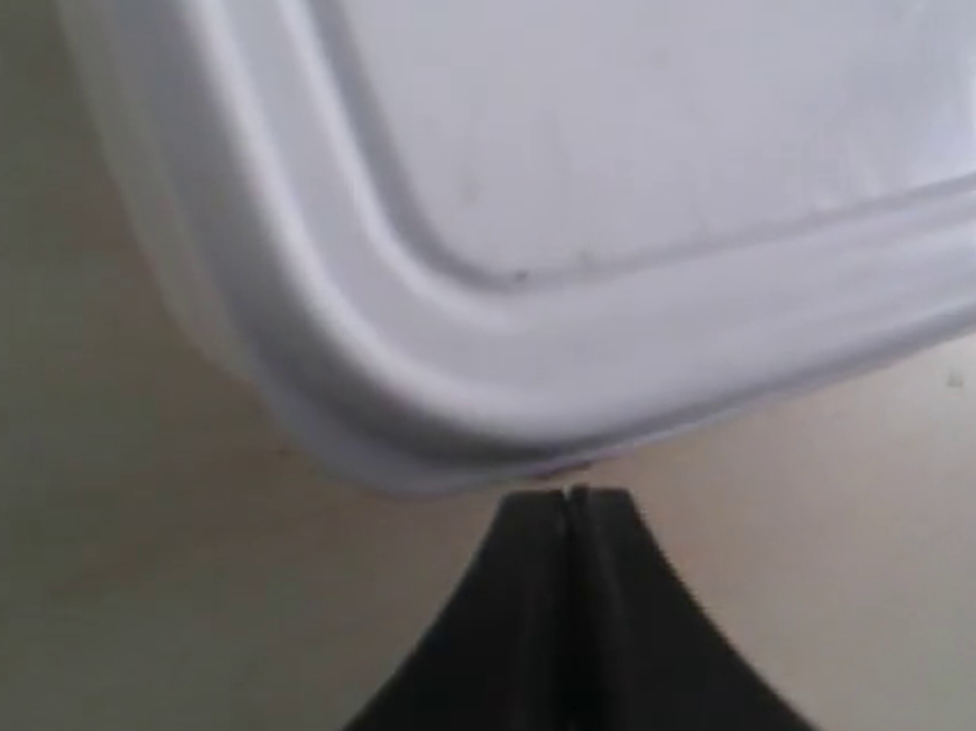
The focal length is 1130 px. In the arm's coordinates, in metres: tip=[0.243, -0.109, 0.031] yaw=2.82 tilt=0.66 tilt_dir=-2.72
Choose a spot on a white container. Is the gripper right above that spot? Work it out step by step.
White container: at (563, 116)
Going straight down, the gripper lands at: (403, 518)
Error right in the picture ≈ -0.008 m (measured in the arm's xy plane; from this camera angle, the point appears right of the landing spot)
Error up in the picture ≈ 0.046 m
Picture right, in the arm's axes = (cos(yaw), sin(yaw)) = (cos(2.82), sin(2.82)) = (-0.949, 0.316)
Picture up, in the arm's axes = (-sin(yaw), cos(yaw)) = (-0.316, -0.949)
Move = error right × picture right + error up × picture up = -0.008 × (-0.949, 0.316) + 0.046 × (-0.316, -0.949) = (-0.007, -0.046) m
Target = tip + move = (0.243, -0.109) + (-0.007, -0.046) = (0.236, -0.155) m
Length of the move = √((-0.007)² + (-0.046)²) = 0.047 m
Lined up (within 0.02 m)? 0.047 ≥ 0.02, so no
